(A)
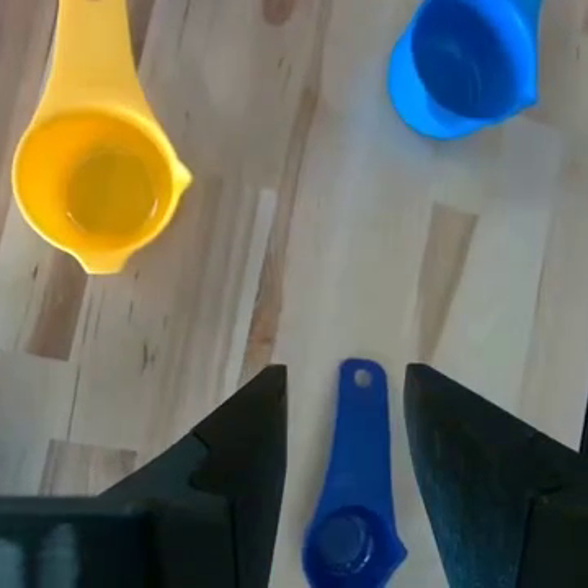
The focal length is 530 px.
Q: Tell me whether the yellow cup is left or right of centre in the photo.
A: Left.
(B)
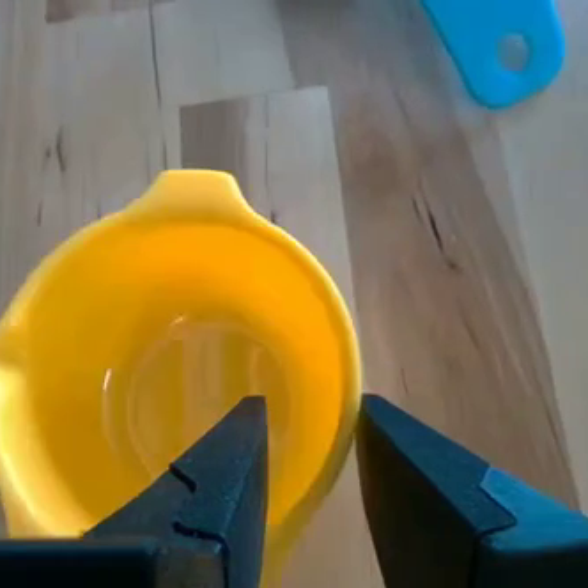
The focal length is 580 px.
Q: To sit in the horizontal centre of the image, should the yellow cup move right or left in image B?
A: Right.
